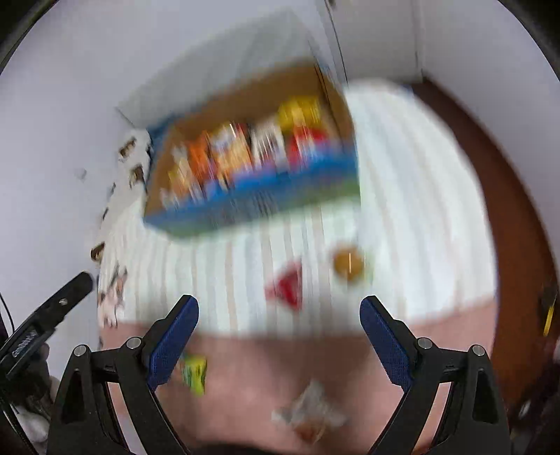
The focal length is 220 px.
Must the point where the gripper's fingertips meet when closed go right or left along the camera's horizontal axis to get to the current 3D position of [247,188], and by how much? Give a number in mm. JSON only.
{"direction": "left", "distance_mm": 35}

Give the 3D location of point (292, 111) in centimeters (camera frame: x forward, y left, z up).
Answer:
(34.0, -2.6, 22.4)

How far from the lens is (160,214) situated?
0.917 ft

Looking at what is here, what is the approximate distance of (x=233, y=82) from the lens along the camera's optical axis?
50.28 inches

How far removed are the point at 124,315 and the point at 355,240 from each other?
502 mm

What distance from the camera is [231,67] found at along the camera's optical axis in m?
1.16

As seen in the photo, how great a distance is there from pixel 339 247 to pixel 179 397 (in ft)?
1.31

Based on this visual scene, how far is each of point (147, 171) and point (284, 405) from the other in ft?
4.60

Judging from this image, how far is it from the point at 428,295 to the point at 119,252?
2.157ft

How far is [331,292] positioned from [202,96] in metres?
1.69

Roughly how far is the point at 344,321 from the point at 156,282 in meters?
0.36

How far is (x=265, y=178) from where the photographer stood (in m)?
0.23

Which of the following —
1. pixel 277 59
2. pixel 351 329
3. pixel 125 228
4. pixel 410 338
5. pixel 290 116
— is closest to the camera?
pixel 410 338

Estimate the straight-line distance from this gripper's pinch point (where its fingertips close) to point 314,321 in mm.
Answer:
161

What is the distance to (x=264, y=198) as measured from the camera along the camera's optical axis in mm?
262

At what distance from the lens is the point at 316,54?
1155 mm

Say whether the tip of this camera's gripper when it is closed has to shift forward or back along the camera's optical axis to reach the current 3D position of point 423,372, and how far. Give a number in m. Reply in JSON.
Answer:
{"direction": "back", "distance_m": 0.080}

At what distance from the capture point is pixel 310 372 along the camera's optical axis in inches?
9.64

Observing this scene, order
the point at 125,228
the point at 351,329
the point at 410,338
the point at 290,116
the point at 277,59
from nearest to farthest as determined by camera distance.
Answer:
1. the point at 410,338
2. the point at 351,329
3. the point at 290,116
4. the point at 125,228
5. the point at 277,59

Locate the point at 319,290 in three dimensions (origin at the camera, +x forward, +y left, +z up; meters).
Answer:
(0.274, -0.054, -0.070)

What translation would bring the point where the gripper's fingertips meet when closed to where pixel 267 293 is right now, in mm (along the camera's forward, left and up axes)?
(173, 16, -44)

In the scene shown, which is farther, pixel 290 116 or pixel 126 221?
pixel 126 221

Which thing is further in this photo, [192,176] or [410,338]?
[192,176]

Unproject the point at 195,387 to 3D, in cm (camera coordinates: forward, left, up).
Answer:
(29.8, 14.8, -26.9)

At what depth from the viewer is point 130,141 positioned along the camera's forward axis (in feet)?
3.85

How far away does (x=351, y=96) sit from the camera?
36.8 centimetres

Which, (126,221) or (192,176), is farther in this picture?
(126,221)
